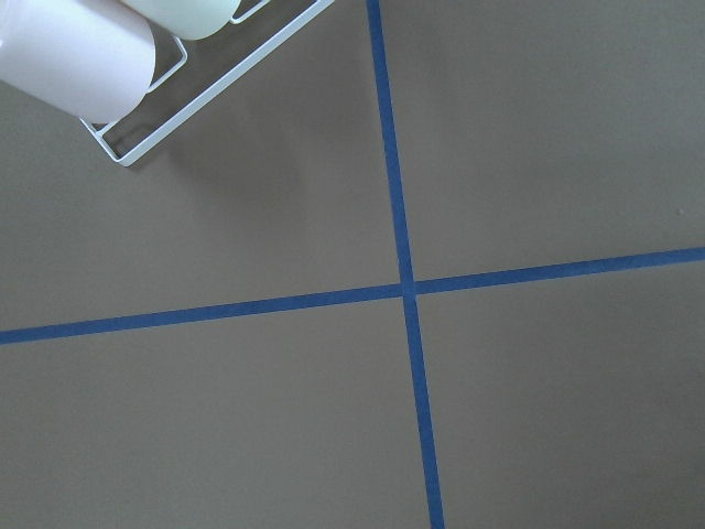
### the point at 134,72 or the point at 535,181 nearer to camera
the point at 134,72

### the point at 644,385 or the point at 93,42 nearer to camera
the point at 93,42

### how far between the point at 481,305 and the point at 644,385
0.129 m

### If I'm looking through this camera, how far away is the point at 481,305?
0.378 m

